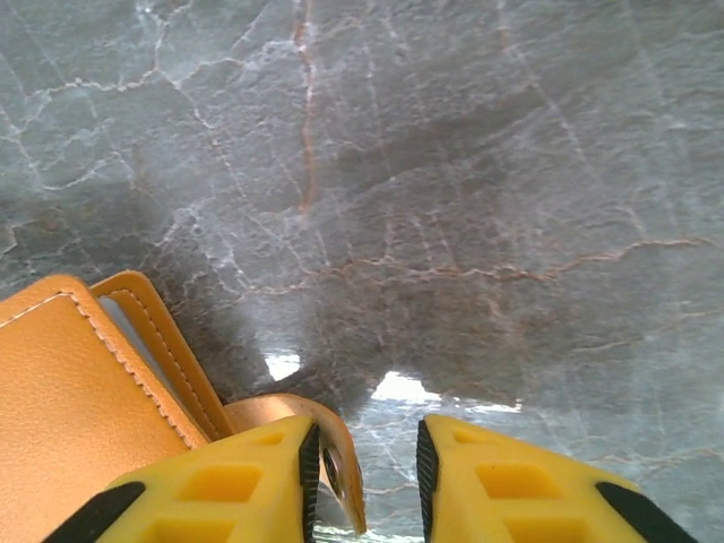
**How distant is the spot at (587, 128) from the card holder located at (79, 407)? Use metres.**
0.116 meters

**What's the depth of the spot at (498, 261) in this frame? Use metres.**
0.095 meters

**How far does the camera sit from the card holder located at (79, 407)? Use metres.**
0.090 meters

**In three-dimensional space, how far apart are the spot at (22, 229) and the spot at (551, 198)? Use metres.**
0.126 meters

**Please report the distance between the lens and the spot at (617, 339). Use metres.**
0.095 meters

